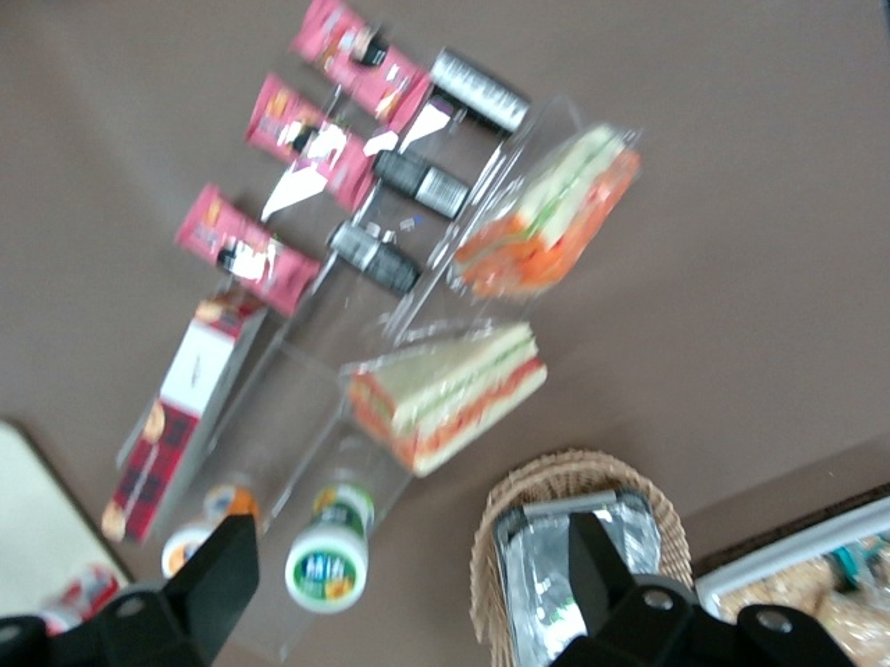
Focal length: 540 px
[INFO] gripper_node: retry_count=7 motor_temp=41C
**Gripper-frame vertical error to the point located at [330, 563]? [millimetres] Roughly is fine. Just the number. Count down as positive.**
+127

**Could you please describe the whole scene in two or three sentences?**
Several packaged foods sit on a brownish-grey surface, including pink snack packets, small black packages, wrapped sandwiches, a plaid box and white-capped containers, many of them in clear plastic holders. A wicker basket with a silvery plastic package is near the bottom, and a tray of wrapped items is at the lower right. Two black gripper fingers reach in from the bottom edge.

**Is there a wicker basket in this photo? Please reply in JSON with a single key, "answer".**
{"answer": "yes"}

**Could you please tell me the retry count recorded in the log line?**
7 retries

**For alignment with the point located at [330, 563], is a left correction of the hand required?**
yes

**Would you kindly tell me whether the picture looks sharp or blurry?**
The picture looks rather blurry.

